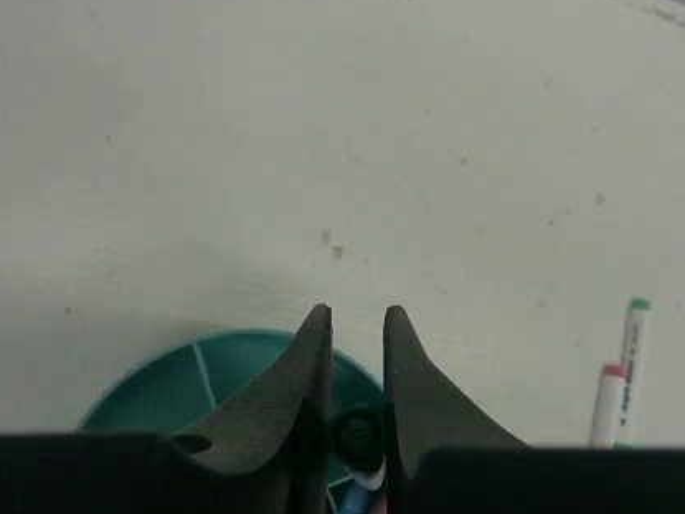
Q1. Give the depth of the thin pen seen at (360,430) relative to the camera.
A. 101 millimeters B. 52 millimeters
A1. A.

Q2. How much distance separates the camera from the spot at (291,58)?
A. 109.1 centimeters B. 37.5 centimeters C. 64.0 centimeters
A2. B.

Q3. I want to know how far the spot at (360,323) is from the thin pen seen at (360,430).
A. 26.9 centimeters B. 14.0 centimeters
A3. A.

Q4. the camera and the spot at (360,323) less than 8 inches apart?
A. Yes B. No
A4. B.

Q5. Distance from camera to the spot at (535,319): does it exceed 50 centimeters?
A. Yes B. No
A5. B.

